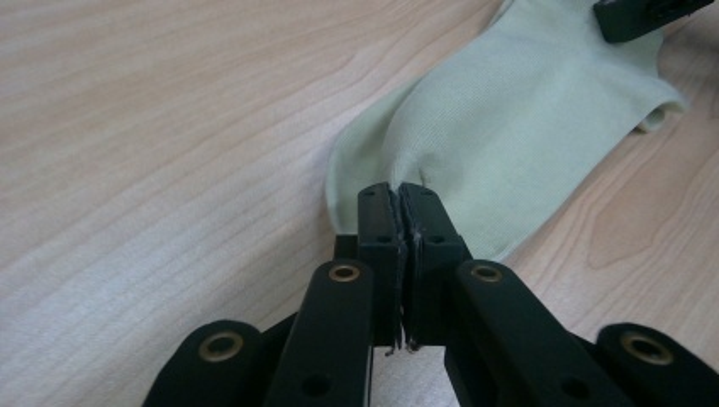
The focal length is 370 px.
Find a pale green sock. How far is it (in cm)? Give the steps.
Pixel: (496, 131)
Opposite edges: (444, 62), (556, 207)
Size in pixels = sqrt((556 - 444)^2 + (207 - 62)^2) = 183 px
Physical size: about 7.0 cm
Distance from the camera = focal length * physical size / size in pixels = 370 * 7.0 / 183 = 14.2 cm
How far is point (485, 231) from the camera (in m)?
0.12
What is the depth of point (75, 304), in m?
0.10
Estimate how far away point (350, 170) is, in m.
0.12
